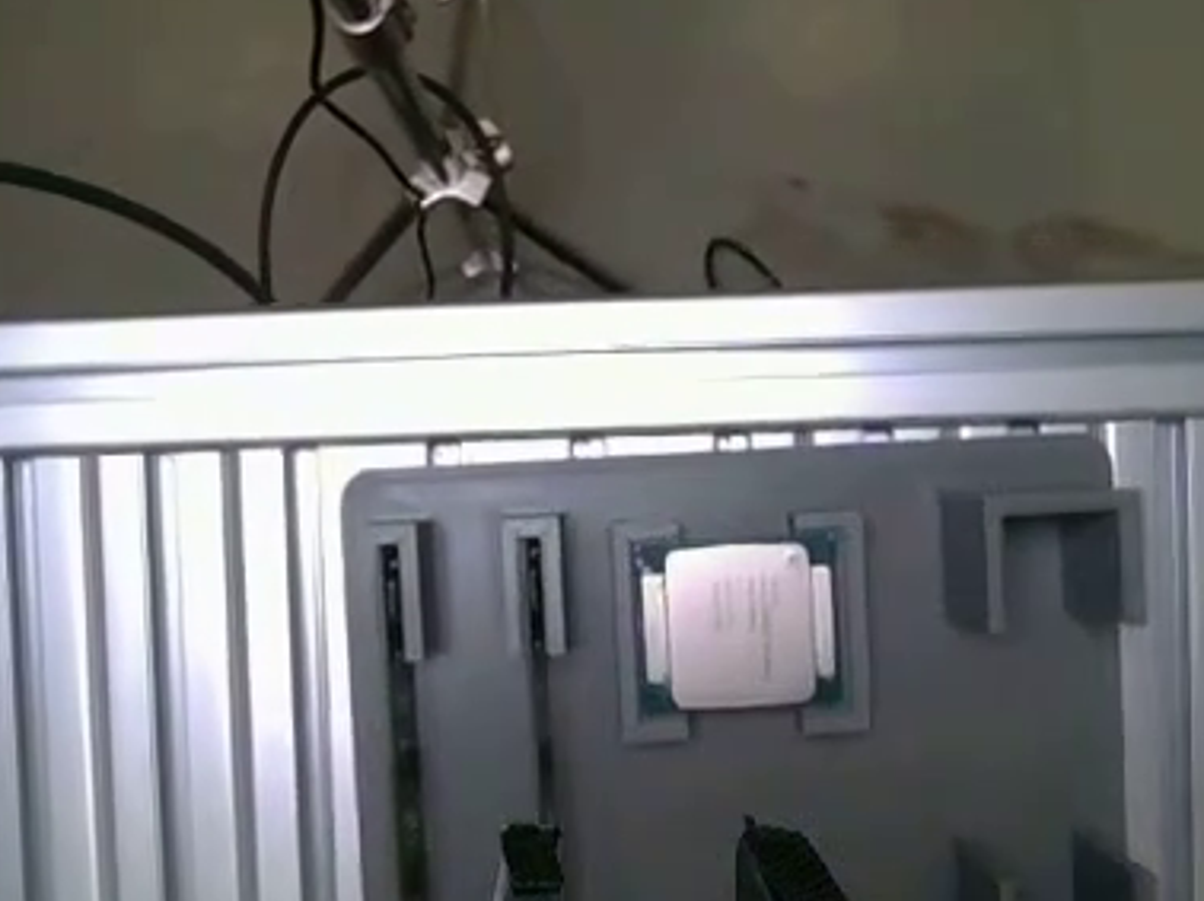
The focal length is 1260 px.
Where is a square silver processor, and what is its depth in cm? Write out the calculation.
Pixel: (737, 616)
Edges: (641, 630), (832, 622)
Apparent size = √((832 − 641)² + (630 − 622)²) = 191 px
Real size ≈ 5.0 cm
Distance = focal length × real size ÷ apparent size = 1260 × 5.0 ÷ 191 = 33.0 cm
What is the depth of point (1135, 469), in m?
0.344
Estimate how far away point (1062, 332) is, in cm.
34.3
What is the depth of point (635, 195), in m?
1.176
